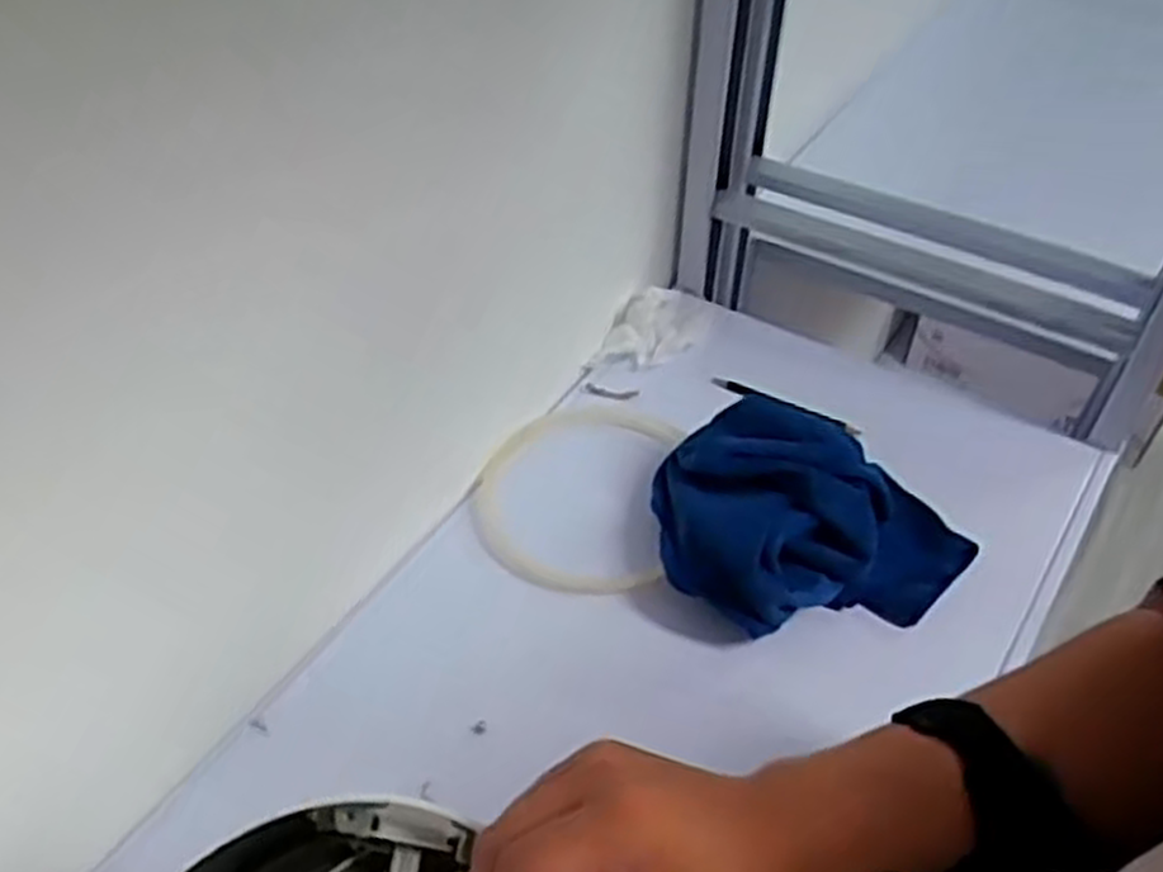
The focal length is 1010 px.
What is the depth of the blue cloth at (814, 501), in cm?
72.7
